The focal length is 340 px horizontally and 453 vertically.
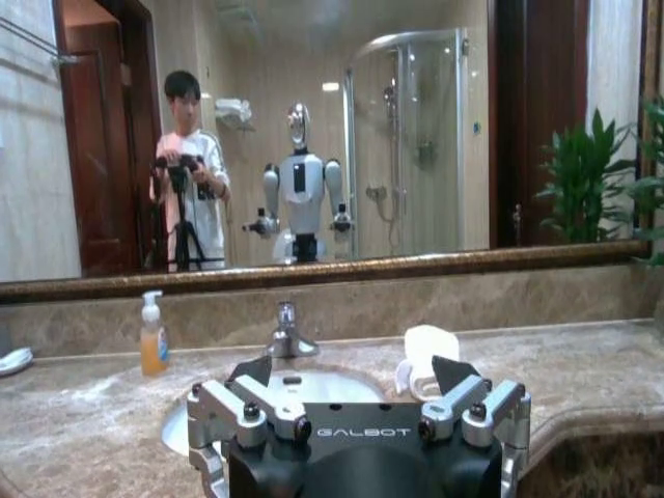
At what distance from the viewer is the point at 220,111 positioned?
8.155ft

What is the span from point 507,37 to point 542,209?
743 millimetres

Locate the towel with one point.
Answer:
(425, 357)

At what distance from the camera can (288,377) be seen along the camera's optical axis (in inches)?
32.53

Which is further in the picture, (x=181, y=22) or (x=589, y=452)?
(x=181, y=22)

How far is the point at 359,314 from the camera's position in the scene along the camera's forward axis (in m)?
0.97

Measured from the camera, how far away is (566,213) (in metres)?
1.12

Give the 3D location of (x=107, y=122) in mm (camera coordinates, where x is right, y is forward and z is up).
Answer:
(-1422, 2104, 613)

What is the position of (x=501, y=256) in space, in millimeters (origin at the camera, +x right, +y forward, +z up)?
(467, 927, -8)

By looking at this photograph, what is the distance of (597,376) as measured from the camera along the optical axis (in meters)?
0.71

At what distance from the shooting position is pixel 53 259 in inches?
56.17

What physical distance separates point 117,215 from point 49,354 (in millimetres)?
1352

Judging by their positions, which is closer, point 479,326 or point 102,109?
point 479,326

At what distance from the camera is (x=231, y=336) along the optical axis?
3.215 feet

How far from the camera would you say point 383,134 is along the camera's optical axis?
2.49 meters

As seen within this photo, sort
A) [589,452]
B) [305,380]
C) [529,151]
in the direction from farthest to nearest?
[529,151] > [305,380] > [589,452]

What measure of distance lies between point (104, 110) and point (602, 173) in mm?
2552

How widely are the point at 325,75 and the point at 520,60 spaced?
135.3 cm
